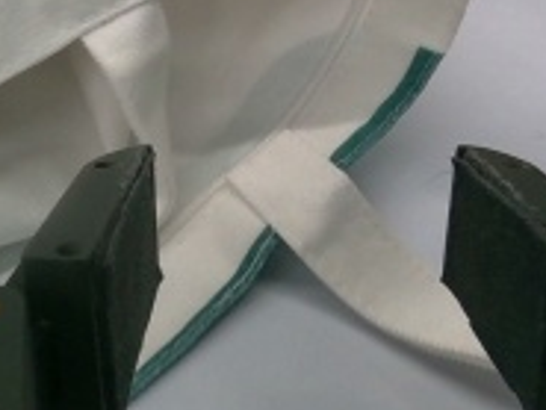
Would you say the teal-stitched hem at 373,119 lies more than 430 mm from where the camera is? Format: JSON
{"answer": false}
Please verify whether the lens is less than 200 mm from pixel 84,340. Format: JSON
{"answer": true}
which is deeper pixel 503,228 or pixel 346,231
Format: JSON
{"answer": "pixel 346,231"}
